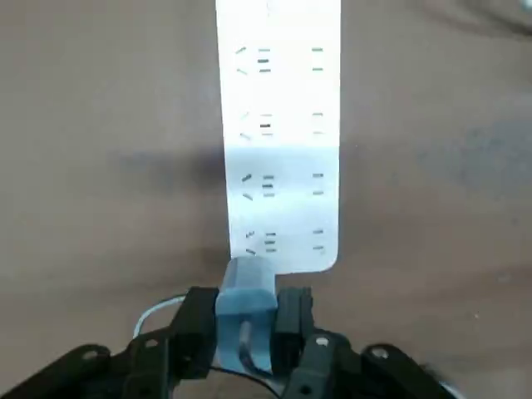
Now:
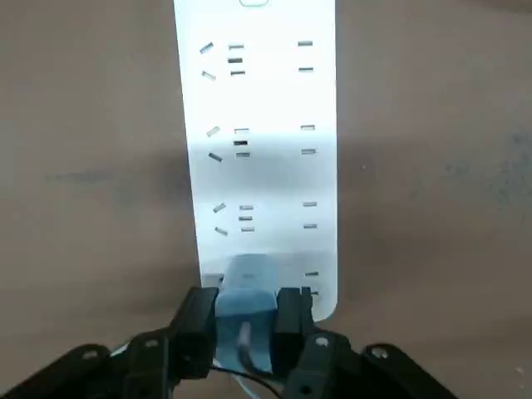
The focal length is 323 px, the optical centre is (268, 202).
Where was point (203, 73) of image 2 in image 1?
[237, 70]
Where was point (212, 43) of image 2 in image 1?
[245, 47]
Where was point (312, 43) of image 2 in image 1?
[322, 49]
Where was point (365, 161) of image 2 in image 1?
[360, 144]
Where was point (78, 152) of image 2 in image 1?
[127, 132]
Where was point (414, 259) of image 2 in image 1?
[397, 224]
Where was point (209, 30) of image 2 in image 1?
[243, 36]
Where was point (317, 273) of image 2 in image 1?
[322, 232]
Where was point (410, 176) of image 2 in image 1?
[395, 156]
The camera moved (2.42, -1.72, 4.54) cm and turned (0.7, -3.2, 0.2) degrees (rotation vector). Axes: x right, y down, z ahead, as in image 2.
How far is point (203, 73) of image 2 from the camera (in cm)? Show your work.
Same point in image 1: (237, 70)
Lens distortion: small
Without the rotation = (237, 70) rotated by (-0.7, 3.2, -0.2) degrees = (255, 75)
Parallax in x = 255 − 203 = 52 px
Pixels from centre = 255 − 268 = -13 px
Depth = (focal length × move right − pixels from centre × move ahead) / parallax = (323 × 2.42 − (-13) × 4.54) / 52 = (781.66 − (-59.02)) / 52 = 840.68 / 52 = 16.2 cm
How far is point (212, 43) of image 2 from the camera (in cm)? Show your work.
Same point in image 1: (245, 47)
Lens distortion: small
Without the rotation = (245, 47) rotated by (-0.7, 3.2, -0.2) degrees = (263, 52)
Parallax in x = 263 − 212 = 51 px
Pixels from centre = 263 − 268 = -5 px
Depth = (focal length × move right − pixels from centre × move ahead) / parallax = (323 × 2.42 − (-5) × 4.54) / 51 = (781.66 − (-22.7)) / 51 = 804.36 / 51 = 15.8 cm
